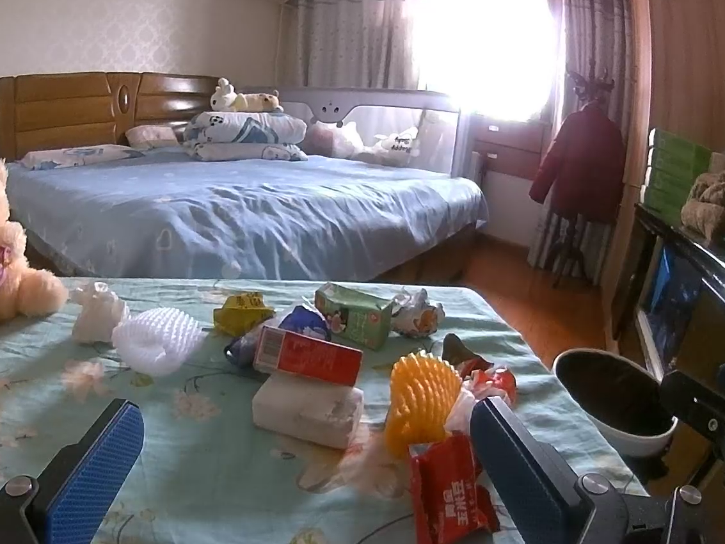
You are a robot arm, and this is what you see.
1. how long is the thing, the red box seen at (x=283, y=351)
9.4 centimeters
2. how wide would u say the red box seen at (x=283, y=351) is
3.6 centimeters
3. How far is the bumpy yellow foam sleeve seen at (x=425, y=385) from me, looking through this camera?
32.1 centimeters
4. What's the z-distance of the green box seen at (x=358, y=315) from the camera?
46.8 centimeters
